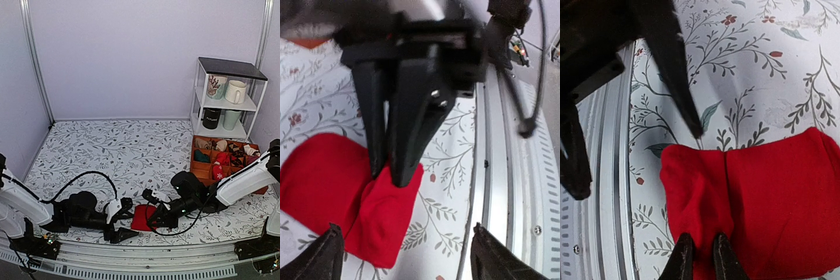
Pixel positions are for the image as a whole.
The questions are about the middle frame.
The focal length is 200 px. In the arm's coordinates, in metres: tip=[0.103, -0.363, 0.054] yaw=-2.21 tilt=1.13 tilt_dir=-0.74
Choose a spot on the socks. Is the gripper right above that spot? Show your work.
Socks: pixel (332, 187)
Where the gripper would land: (400, 242)
Offset right in the image ≈ -0.049 m
Offset up in the image ≈ 0.039 m
Image right, in the arm's axes = (cos(yaw), sin(yaw)) = (cos(-2.21), sin(-2.21)) = (-0.597, -0.803)
Image up, in the arm's axes = (-sin(yaw), cos(yaw)) = (0.803, -0.597)
Move = offset right · image right + offset up · image up = -0.049 · (-0.597, -0.803) + 0.039 · (0.803, -0.597) = (0.061, 0.016) m
Target = tip + move = (0.103, -0.363) + (0.061, 0.016) = (0.164, -0.347) m
Distance to move = √(0.061² + 0.016²) = 0.063 m
Lined up (within 0.02 m)? 0.063 ≥ 0.02, so no
